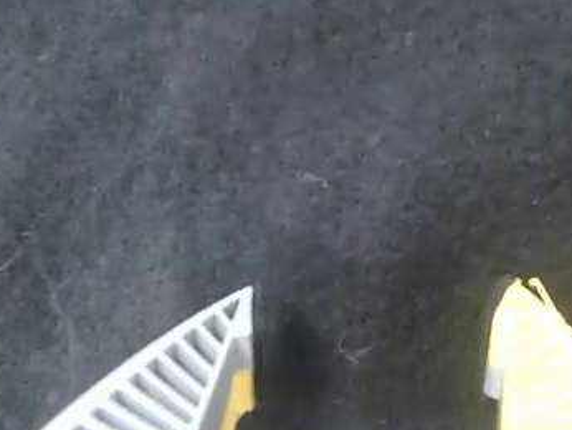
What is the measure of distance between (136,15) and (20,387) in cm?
6.7

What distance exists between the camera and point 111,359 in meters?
0.132

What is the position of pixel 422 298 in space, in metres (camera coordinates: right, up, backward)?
(0.024, -0.014, -0.130)

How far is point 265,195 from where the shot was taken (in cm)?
13.0

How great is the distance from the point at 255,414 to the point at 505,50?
2.99 inches

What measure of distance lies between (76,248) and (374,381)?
0.185 ft

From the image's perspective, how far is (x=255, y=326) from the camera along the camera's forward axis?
13.1 cm

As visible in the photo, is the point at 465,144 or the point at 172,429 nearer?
the point at 172,429

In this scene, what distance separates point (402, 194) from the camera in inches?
5.09

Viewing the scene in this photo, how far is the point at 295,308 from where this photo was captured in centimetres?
13.1

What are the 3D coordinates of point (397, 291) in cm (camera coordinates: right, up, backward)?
(1.9, -1.3, -13.0)

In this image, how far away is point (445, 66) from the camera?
12.8cm

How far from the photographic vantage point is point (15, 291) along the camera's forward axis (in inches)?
5.18

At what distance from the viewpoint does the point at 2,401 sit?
13.3 centimetres

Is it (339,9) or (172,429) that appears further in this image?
(339,9)

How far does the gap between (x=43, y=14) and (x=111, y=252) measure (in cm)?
4.2

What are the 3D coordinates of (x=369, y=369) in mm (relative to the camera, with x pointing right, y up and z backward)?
(15, -27, -131)

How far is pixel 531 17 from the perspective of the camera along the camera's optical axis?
0.127 m

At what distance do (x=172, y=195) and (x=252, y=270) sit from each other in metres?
0.019

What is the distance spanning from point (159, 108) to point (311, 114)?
26 millimetres
